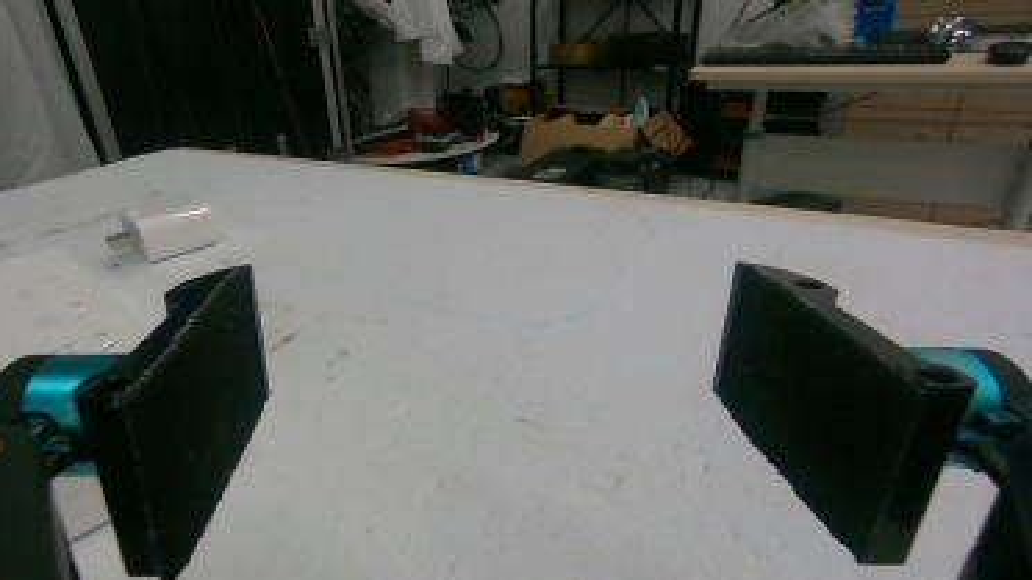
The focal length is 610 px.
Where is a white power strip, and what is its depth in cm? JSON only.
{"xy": [29, 306], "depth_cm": 27.2}
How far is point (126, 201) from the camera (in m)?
0.53
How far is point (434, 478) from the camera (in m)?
0.20
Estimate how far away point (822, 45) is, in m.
1.32
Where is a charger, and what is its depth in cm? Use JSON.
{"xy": [167, 226], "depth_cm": 38.8}
